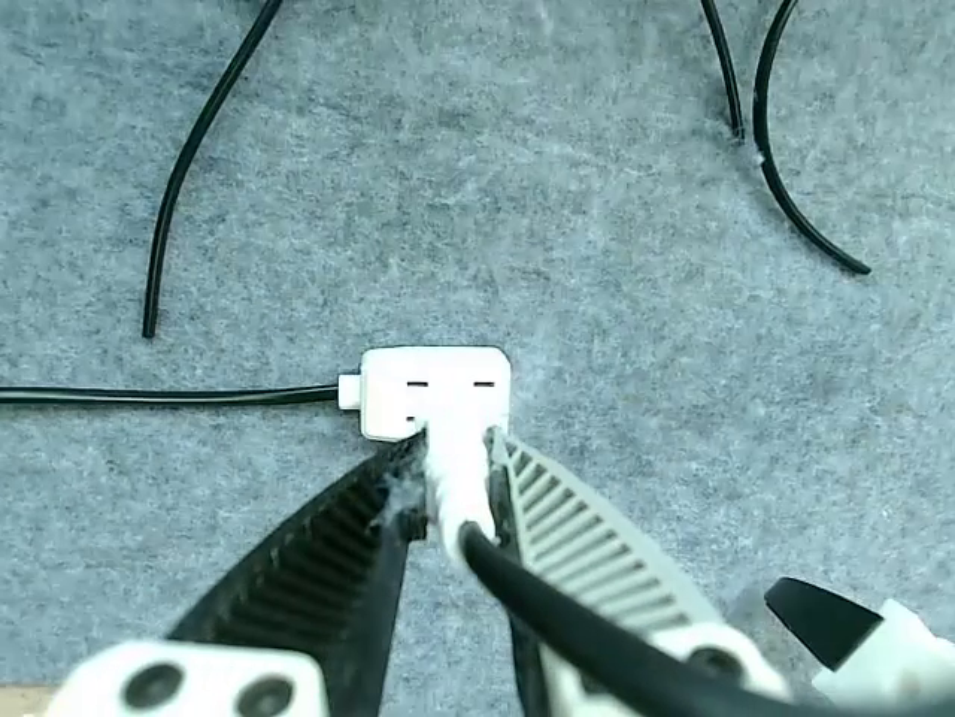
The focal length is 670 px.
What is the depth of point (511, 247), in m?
0.233
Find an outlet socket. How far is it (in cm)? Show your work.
Location: (433, 387)
Opposite edges: (339, 394), (509, 394)
Apparent span = 509 - 339 = 170 px
True span ~ 5.6 cm
Depth = focal length * true span / apparent span = 670 * 5.6 / 170 = 22.1 cm
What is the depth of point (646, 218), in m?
0.241
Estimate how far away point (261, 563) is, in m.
0.091
